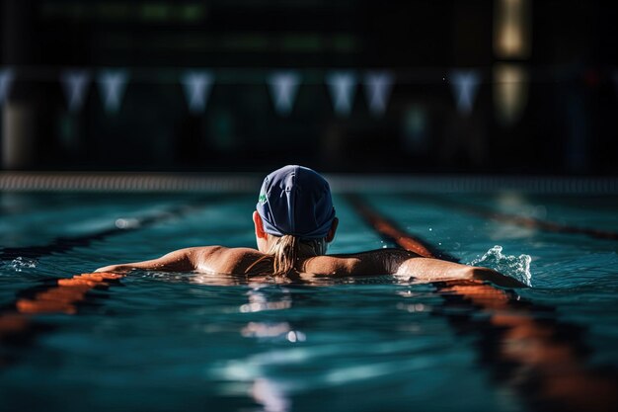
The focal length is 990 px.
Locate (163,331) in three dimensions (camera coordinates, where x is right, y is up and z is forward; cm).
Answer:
(-45, -39, 308)

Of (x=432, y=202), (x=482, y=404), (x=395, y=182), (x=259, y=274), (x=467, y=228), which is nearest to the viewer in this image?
(x=482, y=404)

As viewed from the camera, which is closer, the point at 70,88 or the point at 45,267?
the point at 45,267

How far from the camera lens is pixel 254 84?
21.2 m

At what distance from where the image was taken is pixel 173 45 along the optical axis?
20828 millimetres

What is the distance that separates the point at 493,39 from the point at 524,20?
737 mm

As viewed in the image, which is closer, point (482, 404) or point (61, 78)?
point (482, 404)

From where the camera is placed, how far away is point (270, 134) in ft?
69.8

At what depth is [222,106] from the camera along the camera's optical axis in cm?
2119

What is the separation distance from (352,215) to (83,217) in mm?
2477

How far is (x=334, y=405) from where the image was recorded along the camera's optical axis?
217 cm

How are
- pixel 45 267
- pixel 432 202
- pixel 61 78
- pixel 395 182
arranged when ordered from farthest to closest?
pixel 61 78, pixel 395 182, pixel 432 202, pixel 45 267

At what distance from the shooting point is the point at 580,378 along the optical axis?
2.32 metres

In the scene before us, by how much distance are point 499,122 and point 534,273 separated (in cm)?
1558

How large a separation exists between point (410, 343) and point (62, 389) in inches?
41.1

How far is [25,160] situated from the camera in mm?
17562

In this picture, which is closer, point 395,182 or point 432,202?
point 432,202

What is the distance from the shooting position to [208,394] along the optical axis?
228 cm

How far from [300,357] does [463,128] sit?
17.5 m

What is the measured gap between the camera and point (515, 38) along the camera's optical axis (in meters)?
20.0

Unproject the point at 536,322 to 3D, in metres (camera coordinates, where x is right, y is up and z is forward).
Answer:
(0.73, -0.37, 3.15)

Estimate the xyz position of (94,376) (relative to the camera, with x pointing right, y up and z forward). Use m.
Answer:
(-0.53, -0.42, 2.44)

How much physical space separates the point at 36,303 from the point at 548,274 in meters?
2.51
